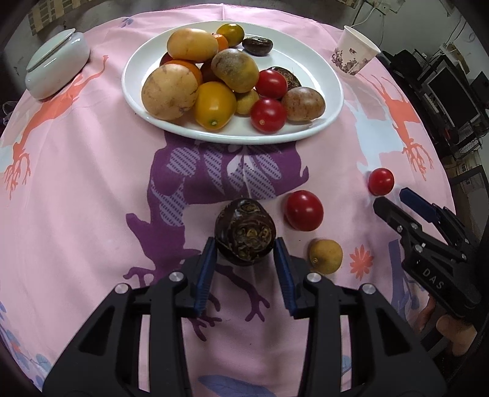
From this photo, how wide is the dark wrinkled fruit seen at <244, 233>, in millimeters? Approximately 39mm.
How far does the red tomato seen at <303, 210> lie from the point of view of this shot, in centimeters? Approximately 13.1cm.
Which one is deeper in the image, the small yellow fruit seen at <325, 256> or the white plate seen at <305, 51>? The white plate.
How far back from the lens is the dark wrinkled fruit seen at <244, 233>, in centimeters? Approximately 11.1cm.
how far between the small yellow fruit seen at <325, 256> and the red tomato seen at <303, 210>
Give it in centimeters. Approximately 3.9cm.
